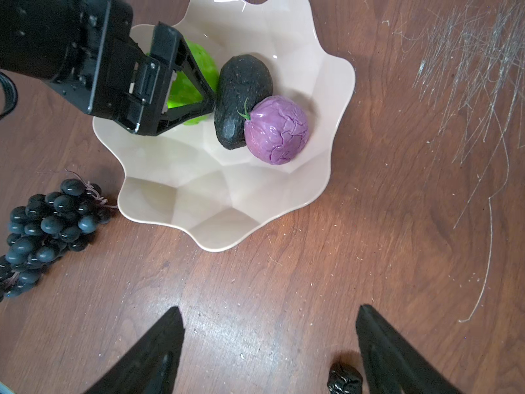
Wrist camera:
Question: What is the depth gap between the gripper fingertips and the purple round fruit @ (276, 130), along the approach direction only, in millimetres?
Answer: 137mm

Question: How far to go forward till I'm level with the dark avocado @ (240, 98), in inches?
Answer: 6.7in

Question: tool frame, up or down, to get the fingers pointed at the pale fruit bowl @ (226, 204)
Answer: down

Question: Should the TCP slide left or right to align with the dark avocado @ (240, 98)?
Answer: left

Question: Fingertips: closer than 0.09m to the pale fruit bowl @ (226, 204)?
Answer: no

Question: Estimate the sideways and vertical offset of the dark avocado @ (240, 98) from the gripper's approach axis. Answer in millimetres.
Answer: left: 27mm, up: 67mm

